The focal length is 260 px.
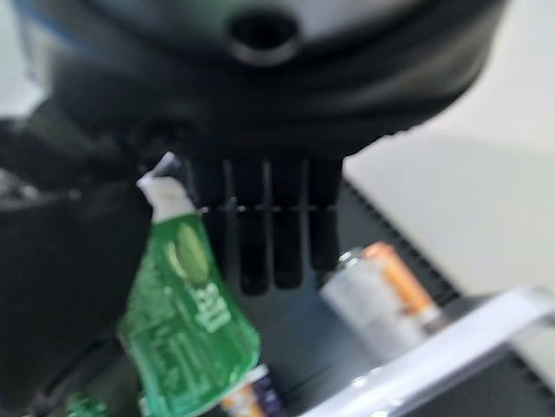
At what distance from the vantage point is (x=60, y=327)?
0.05 meters

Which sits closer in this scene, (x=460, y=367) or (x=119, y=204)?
(x=119, y=204)

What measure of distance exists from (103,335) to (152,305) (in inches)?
0.63

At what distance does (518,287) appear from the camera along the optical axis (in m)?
0.28

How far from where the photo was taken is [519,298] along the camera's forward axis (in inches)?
6.28

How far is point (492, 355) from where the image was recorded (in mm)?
160

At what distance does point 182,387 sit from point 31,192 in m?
0.06

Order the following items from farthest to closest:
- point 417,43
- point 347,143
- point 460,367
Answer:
point 460,367 → point 347,143 → point 417,43

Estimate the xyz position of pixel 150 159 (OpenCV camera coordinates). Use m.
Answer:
(-0.035, -0.016, 0.073)

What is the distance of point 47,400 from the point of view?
66 millimetres

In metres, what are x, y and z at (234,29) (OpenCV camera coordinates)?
(-0.007, -0.033, 0.046)

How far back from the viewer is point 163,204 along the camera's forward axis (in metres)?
0.08

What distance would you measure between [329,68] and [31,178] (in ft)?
0.23

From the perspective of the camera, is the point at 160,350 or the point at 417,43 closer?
the point at 417,43

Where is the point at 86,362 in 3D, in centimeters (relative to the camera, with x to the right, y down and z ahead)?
(-4.6, 3.5, 6.4)

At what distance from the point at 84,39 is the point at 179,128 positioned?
0.071 ft

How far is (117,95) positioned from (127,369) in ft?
0.23

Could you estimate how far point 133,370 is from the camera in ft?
0.24

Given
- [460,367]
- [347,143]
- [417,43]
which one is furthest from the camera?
[460,367]

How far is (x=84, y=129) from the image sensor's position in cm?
6.1

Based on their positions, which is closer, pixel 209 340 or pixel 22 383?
pixel 22 383

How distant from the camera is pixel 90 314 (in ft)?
0.18

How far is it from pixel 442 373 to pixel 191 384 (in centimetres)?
16.5
